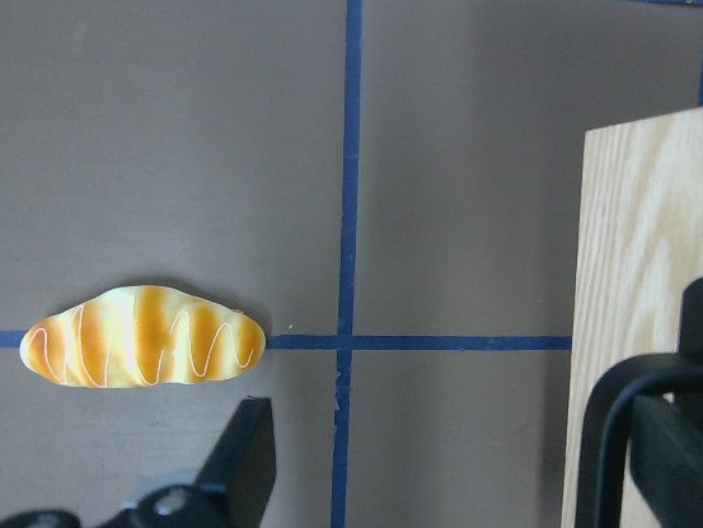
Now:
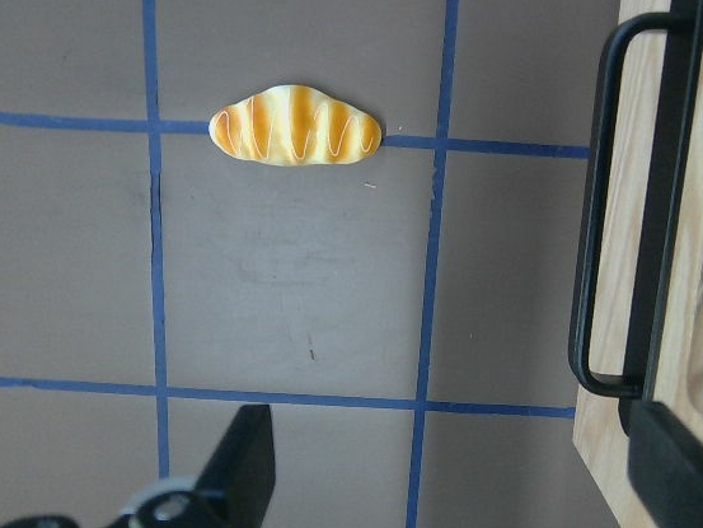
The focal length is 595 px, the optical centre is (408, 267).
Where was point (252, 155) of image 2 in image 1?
[83, 383]
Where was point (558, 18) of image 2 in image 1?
[483, 188]
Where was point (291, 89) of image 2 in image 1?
[137, 296]
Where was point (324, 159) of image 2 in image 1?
[187, 380]
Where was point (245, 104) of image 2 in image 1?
[71, 319]
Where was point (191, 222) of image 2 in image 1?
[4, 462]
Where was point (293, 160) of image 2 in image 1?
[142, 385]
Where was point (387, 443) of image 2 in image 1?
out of view
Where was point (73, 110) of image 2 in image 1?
out of view
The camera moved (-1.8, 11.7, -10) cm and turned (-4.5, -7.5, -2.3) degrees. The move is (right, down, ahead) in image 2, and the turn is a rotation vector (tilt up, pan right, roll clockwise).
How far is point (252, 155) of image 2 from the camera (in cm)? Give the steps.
In image 1: (83, 383)
Lens distortion: small
Corrected for the turn = (83, 383) rotated by (4.5, 7.5, 2.3) degrees = (178, 319)
Shift in y = 319 - 155 = 164 px
Pixels from centre = 319 - 267 = 52 px
Depth = (focal length × move down - pixels from centre × move ahead) / shift = (595 × 11.7 - 52 × (-10)) / 164 = (6961.5 - (-520)) / 164 = 7481.5 / 164 = 45.6 cm
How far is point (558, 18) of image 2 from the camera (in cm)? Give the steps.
In image 1: (483, 188)
Lens distortion: small
Corrected for the turn = (483, 188) rotated by (4.5, 7.5, 2.3) degrees = (570, 142)
Shift in y = 142 - 18 = 124 px
Pixels from centre = 142 - 267 = -125 px
Depth = (focal length × move down - pixels from centre × move ahead) / shift = (595 × 11.7 - (-125) × (-10)) / 124 = (6961.5 - 1250) / 124 = 5711.5 / 124 = 46.1 cm
